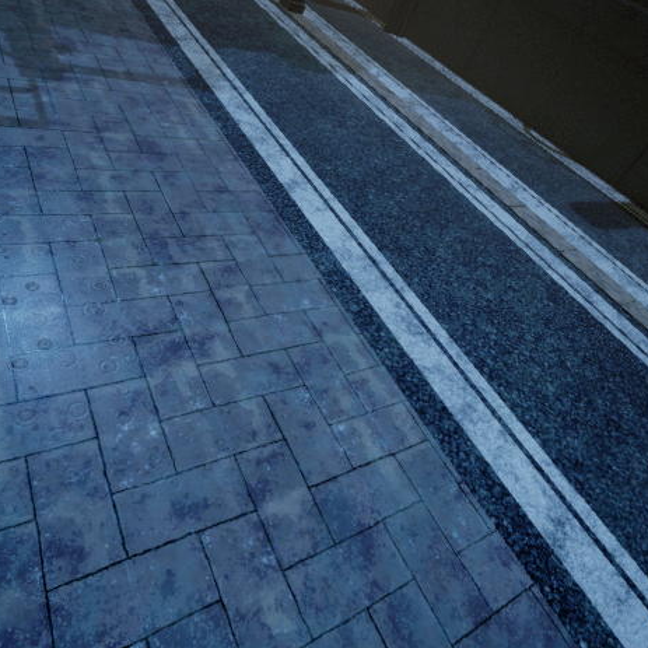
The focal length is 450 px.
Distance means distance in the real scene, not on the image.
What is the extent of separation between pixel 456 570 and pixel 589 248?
6.95m

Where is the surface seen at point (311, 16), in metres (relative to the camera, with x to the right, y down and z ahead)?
(-0.40, -9.16, 13.62)

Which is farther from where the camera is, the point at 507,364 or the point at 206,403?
the point at 507,364

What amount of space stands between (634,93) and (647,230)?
3458 mm

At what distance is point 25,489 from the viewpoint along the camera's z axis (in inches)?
102

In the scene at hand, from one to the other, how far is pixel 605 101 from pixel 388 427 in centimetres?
1158

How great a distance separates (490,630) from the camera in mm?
2970

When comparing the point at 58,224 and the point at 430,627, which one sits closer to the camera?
the point at 430,627

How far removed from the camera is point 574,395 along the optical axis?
199 inches

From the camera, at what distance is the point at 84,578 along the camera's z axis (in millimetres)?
2401

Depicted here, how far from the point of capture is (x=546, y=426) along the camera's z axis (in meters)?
4.55

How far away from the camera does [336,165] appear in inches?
279

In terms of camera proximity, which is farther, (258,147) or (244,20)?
(244,20)

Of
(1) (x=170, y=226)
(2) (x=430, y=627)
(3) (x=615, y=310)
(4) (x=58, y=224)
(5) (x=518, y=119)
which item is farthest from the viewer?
(5) (x=518, y=119)

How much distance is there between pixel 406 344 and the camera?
469 cm

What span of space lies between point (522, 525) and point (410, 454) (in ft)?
3.39

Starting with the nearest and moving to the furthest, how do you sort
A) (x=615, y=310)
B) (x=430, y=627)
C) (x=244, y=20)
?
(x=430, y=627) → (x=615, y=310) → (x=244, y=20)

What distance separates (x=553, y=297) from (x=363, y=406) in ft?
13.1

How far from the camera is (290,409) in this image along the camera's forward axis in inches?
144

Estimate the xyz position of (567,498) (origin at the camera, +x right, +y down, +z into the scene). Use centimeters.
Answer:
(213, 154, 399)

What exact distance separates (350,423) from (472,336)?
215 cm

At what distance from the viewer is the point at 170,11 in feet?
31.6

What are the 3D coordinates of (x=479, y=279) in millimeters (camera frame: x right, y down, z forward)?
(2076, -592, 6128)
